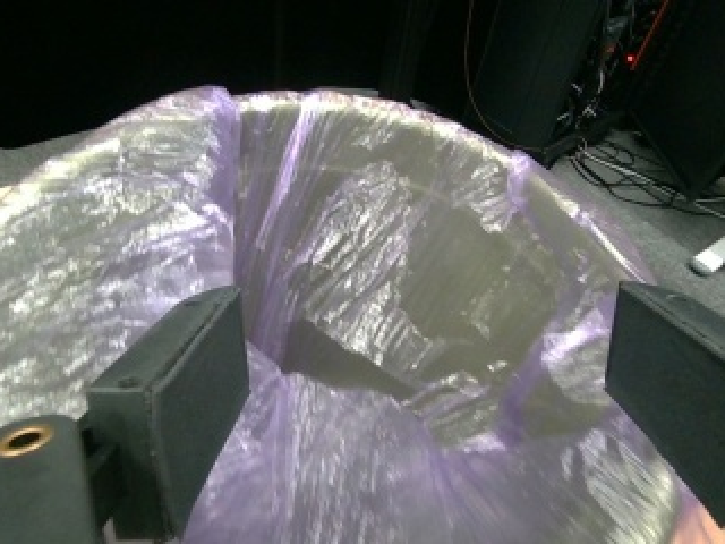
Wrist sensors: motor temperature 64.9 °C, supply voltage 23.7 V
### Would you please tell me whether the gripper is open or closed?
The gripper is open.

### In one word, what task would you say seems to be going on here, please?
Disposal

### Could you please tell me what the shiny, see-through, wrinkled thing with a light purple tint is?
It is a plastic bag lining a bin.

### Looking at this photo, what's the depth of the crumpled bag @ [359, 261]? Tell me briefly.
Maybe 0.211 metres.

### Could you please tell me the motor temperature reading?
64.9 °C

